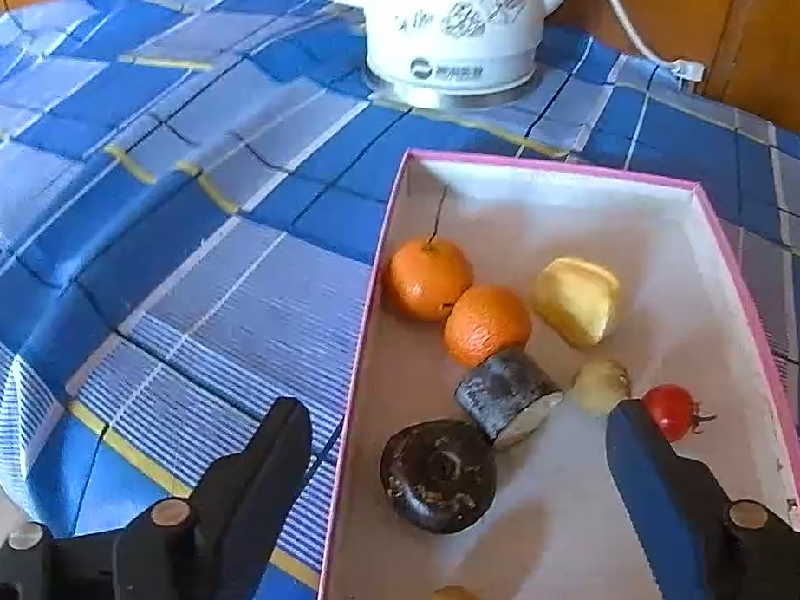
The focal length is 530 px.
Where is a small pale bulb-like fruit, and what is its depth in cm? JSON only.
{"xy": [602, 386], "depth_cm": 21.5}
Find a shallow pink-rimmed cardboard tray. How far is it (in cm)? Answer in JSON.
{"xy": [692, 309], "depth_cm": 27.8}
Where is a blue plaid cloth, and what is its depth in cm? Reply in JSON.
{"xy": [133, 180], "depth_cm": 32.0}
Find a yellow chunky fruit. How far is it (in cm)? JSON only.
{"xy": [576, 302], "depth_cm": 25.0}
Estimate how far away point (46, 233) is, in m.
0.270
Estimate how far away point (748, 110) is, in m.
0.511
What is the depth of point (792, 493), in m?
0.179
